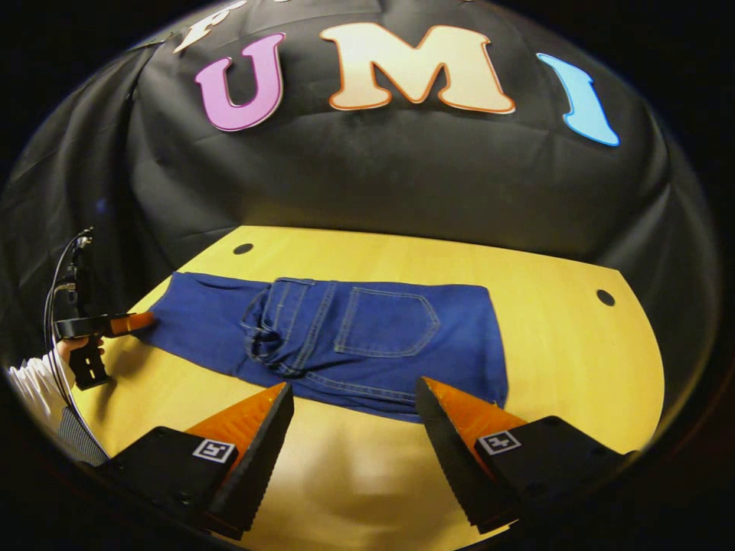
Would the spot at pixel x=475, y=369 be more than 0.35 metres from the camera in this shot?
nope

